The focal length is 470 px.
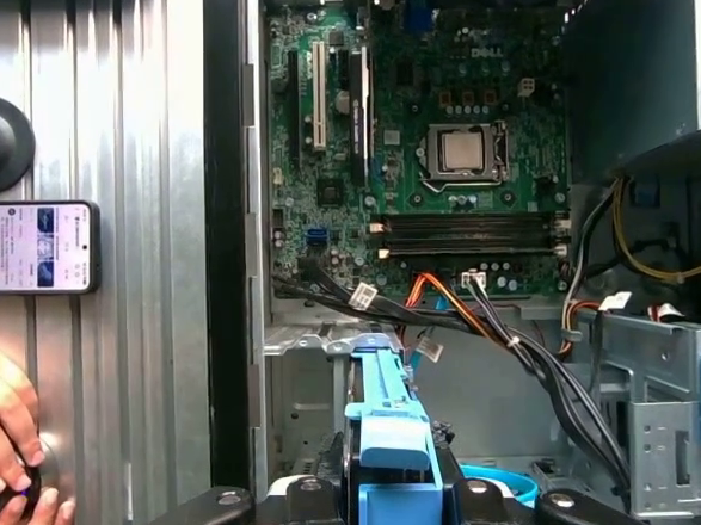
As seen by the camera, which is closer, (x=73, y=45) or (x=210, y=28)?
(x=210, y=28)

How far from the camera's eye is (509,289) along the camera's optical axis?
0.381m

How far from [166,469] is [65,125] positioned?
0.311 meters

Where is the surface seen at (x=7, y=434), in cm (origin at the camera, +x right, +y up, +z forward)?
(-27.5, -13.8, 37.6)

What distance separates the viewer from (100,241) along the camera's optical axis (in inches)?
15.98

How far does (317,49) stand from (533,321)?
0.944 feet

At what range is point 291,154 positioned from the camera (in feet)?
1.273

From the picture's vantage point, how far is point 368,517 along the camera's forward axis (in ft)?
0.383

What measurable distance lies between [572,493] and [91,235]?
0.400 m

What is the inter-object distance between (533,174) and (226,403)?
11.81 inches

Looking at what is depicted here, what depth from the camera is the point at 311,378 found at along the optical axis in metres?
0.401

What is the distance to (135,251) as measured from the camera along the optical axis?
16.01 inches

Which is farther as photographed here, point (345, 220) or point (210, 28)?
point (345, 220)

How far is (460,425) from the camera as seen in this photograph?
404mm

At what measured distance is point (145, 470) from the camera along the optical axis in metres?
0.405

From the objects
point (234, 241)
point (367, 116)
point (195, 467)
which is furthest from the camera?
point (195, 467)

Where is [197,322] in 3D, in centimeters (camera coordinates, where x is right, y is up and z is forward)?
(-13.1, -5.2, 40.5)
